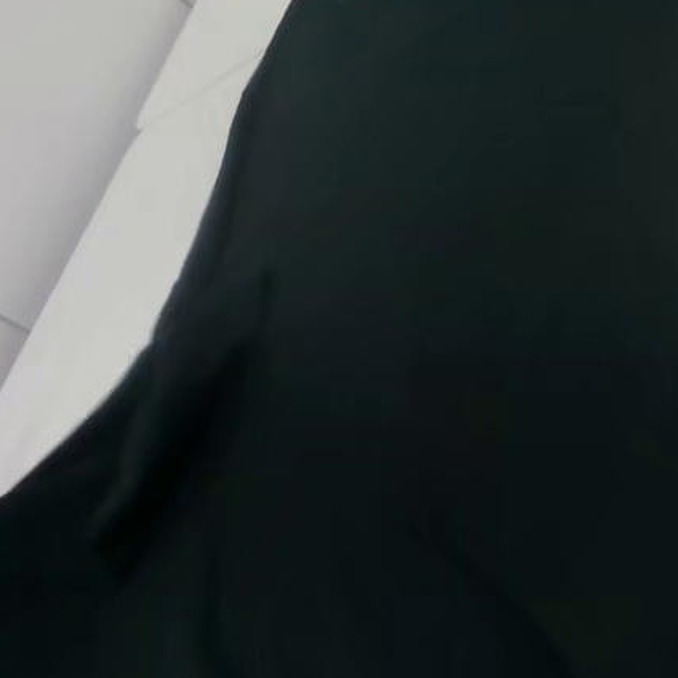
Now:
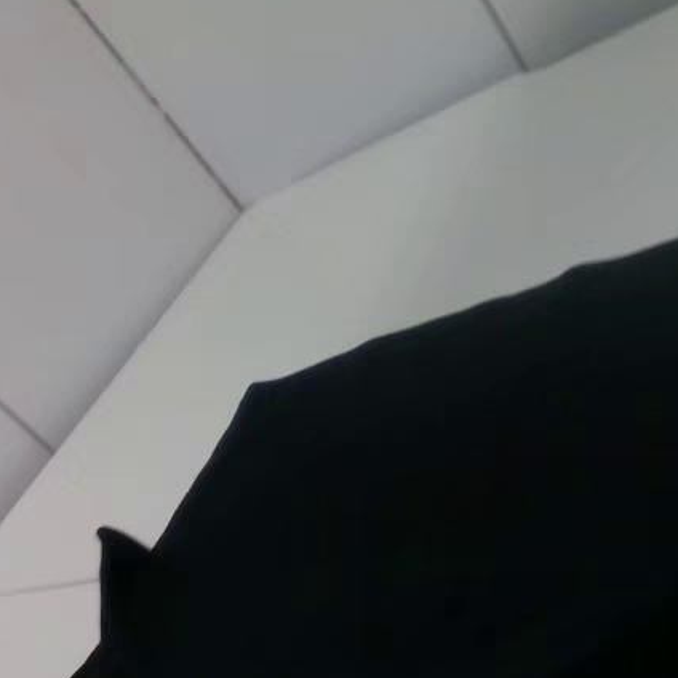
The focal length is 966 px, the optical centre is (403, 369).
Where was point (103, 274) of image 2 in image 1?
out of view
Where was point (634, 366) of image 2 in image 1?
out of view
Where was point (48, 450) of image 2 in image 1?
[188, 5]
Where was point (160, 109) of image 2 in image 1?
out of view
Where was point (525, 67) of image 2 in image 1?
out of view
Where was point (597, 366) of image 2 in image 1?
out of view
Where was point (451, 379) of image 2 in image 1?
out of view
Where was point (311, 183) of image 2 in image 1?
out of view
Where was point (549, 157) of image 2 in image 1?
out of view
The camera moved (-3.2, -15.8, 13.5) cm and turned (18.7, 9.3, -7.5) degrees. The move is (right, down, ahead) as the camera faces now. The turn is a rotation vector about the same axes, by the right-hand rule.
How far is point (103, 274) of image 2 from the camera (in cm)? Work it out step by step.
In image 1: out of view, so can't triangulate
Estimated depth ≈ 103.1 cm
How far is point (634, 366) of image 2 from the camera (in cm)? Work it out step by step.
In image 1: out of view, so can't triangulate
Estimated depth ≈ 48.0 cm
